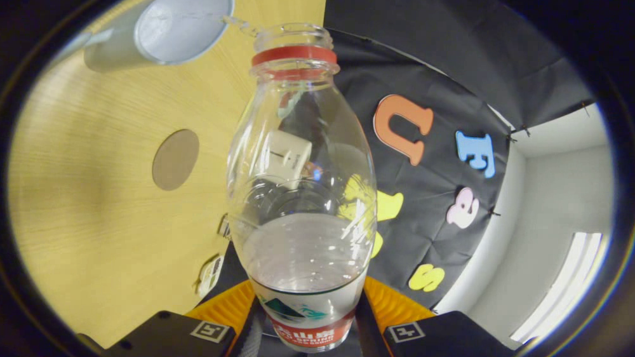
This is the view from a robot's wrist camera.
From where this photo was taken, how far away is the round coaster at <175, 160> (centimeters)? Close to 28.5 cm.
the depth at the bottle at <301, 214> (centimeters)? Approximately 7.1 cm.
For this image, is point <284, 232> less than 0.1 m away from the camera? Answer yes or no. yes
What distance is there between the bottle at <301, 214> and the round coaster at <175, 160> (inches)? 12.5 in or so.
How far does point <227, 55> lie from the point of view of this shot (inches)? Somewhere near 11.3 in.
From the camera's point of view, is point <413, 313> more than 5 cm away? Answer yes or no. yes
